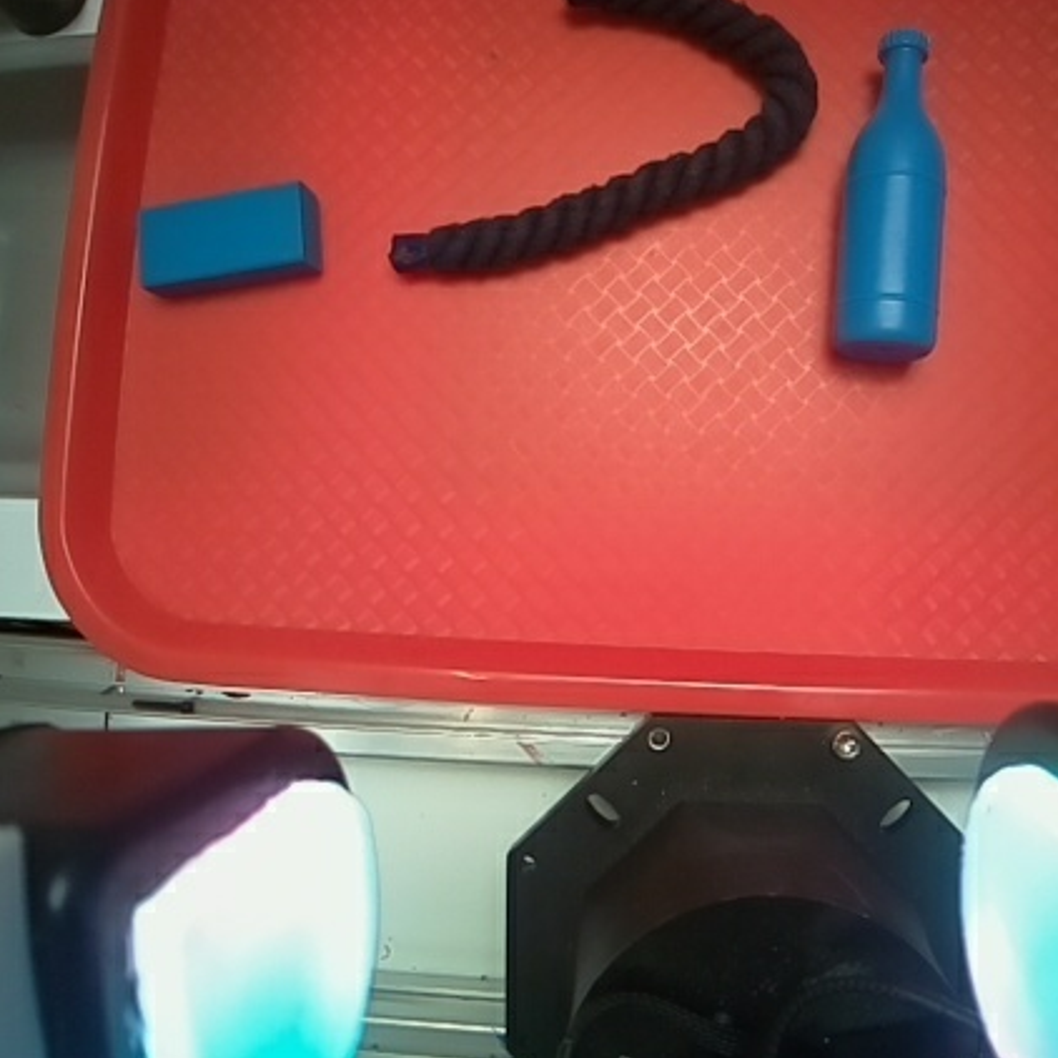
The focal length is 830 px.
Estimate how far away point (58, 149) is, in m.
0.30
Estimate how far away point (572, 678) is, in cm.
26.8
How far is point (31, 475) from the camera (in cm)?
29.6
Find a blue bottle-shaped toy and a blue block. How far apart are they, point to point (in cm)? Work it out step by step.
Blue bottle-shaped toy: pixel (886, 201), depth ~ 26.5 cm
Blue block: pixel (234, 236), depth ~ 27.9 cm
Offset in the image plane ~ 21.9 cm
Depth offset = 27.9 - 26.5 = 1.4 cm
Total distance = sqrt(offset in the image plane**2 + depth offset**2) = sqrt(21.9**2 + 1.4**2) = 21.9 cm
